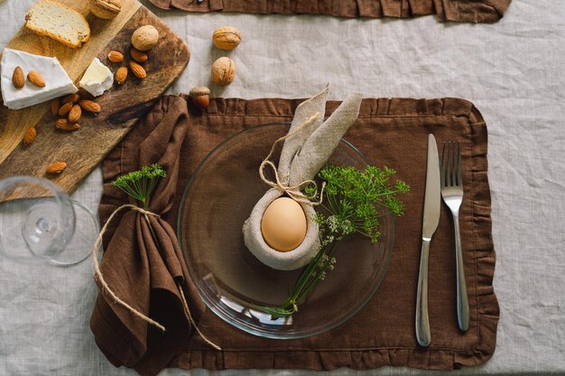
If I'm looking through this camera, how far away is the fresh herb sprig at <344, 221>? Round it. Around 35 in.
What depth would a depth sensor at the camera report for the glass plate at <242, 270>? Round it. Around 36 in.
Straight-line distance, the silver knife at <425, 243> to the glass plate at <242, 270>? Round it. Around 8 in.
What's the depth of the silver fork in this frame? Round it. Around 37 in.
Would the silver knife be more than 72 in from the camera in this shot? Nope.
